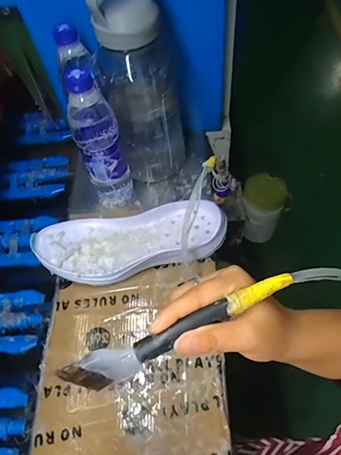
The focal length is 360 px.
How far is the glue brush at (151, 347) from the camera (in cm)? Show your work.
Opposite edges: (58, 378), (295, 281)
True size across the view ≈ 18.4 cm
Apparent size = √((295 - 58)² + (378 - 281)²) = 256 px
Distance from the camera = focal length × true size / apparent size = 360 × 18.4 / 256 = 25.9 cm
